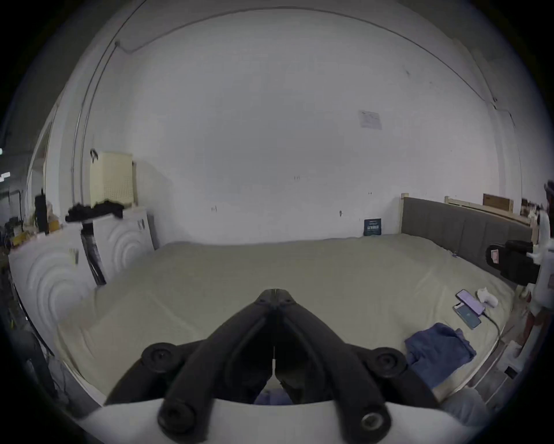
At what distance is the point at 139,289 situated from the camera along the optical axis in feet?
1.74

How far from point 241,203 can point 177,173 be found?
600mm

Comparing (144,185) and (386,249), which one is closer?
(386,249)

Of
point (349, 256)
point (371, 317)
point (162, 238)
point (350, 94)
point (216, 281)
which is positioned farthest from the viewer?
point (162, 238)

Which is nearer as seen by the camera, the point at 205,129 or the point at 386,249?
the point at 386,249

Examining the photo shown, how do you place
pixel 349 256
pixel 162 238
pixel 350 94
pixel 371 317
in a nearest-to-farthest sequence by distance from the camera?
pixel 371 317
pixel 349 256
pixel 350 94
pixel 162 238

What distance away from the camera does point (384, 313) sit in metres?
0.41

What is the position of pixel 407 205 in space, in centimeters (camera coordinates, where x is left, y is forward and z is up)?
(-107.2, 106.2, 14.6)

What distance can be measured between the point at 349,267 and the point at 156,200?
1.53m

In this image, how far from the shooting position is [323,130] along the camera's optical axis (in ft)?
3.57

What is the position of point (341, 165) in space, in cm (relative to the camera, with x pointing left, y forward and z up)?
(-49.3, 114.2, 44.0)

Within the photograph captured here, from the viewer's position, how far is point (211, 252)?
1.00 metres

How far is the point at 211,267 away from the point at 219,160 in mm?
780

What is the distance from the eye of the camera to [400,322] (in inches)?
13.81

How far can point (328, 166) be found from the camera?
1144 millimetres

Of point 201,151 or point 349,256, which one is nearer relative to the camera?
point 349,256

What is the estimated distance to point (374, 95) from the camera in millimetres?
1002

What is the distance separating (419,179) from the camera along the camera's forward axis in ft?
3.80

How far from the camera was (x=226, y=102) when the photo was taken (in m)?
1.02

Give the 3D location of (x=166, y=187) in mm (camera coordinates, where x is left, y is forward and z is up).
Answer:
(932, 1151, 299)

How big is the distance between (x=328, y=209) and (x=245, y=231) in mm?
657

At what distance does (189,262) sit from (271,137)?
1009 mm

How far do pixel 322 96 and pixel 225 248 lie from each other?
1.38 m
